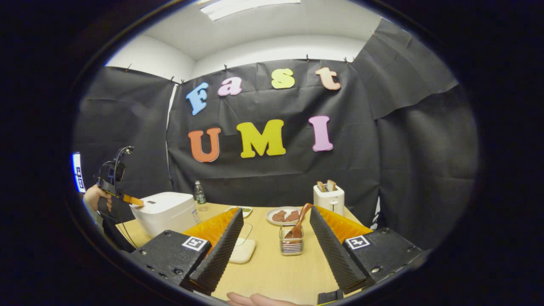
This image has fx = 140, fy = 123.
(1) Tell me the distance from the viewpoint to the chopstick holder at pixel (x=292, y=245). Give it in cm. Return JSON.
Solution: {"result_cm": 34.8}
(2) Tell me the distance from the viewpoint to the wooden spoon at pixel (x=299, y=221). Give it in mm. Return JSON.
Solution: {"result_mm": 429}
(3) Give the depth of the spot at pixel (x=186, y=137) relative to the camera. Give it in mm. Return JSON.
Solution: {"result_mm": 1066}
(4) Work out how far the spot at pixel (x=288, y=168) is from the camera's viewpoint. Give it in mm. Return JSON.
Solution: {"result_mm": 1009}
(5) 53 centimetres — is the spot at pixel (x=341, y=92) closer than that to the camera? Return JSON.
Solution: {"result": false}
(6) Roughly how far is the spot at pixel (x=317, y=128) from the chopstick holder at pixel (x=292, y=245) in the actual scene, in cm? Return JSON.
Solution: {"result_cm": 88.0}
